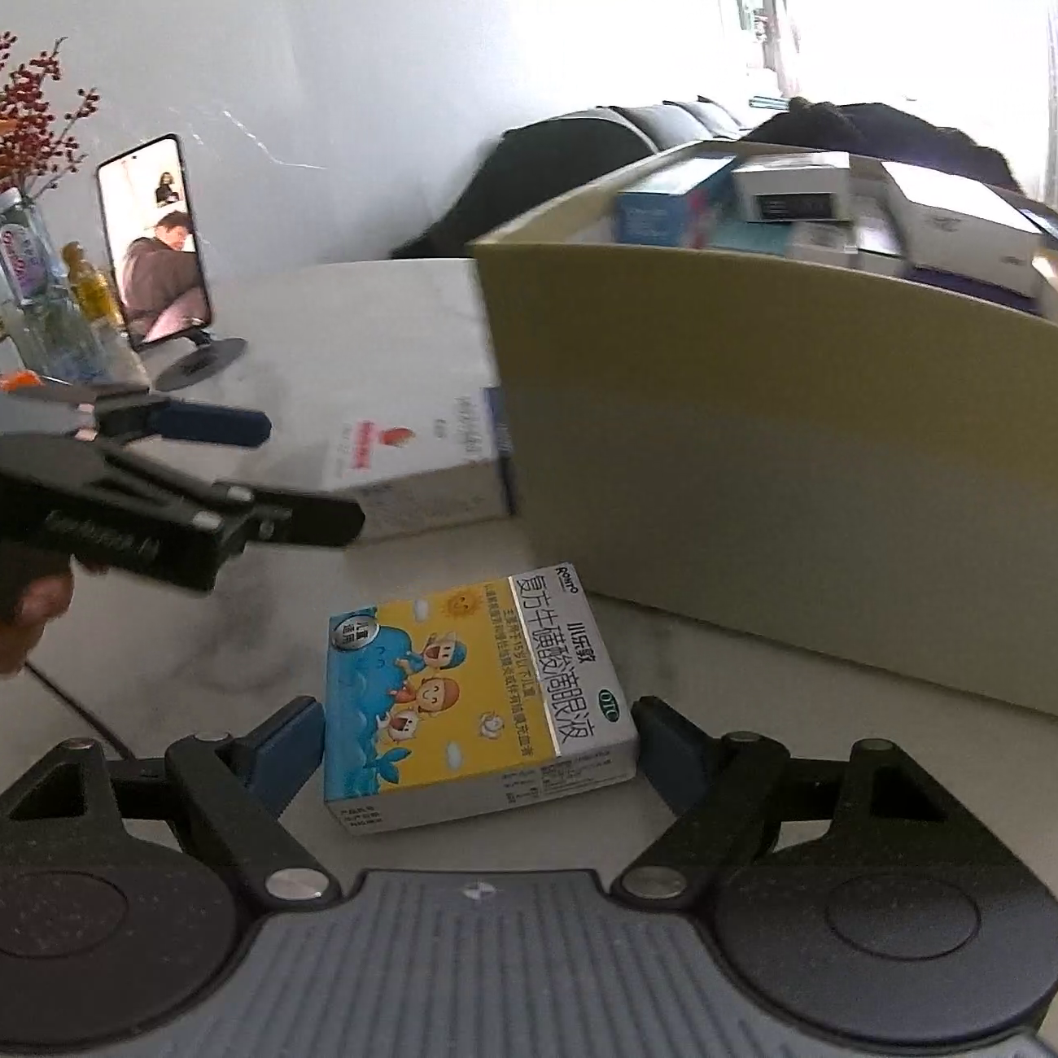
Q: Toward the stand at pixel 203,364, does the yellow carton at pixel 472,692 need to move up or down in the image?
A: up
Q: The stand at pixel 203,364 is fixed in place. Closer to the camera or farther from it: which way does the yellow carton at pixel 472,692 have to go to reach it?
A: farther
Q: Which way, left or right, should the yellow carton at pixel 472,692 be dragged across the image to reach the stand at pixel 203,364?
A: left
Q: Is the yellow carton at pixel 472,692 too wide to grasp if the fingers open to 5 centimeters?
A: yep
